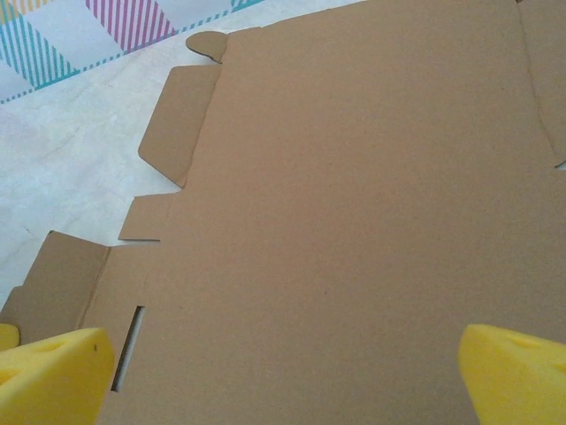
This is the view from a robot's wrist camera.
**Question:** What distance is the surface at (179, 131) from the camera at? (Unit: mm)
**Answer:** About 349 mm

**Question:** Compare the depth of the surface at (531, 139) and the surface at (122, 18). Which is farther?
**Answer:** The surface at (122, 18)

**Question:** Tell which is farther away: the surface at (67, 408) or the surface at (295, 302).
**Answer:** The surface at (295, 302)

